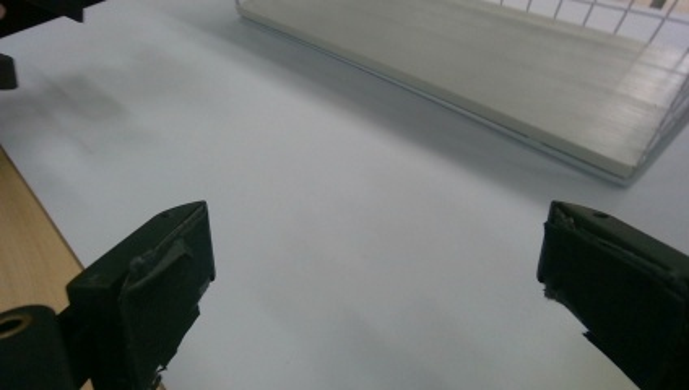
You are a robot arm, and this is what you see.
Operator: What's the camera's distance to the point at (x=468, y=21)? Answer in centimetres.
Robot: Roughly 32.4 cm.
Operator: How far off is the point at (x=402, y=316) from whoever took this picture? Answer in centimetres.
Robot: Roughly 17.5 cm.
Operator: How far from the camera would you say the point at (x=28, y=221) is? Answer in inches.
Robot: Roughly 9.0 in.
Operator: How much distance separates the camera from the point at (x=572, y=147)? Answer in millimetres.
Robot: Roughly 219 mm.
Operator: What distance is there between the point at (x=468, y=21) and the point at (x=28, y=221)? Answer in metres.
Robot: Roughly 0.379 m.
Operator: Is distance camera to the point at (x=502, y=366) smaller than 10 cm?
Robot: Nope.
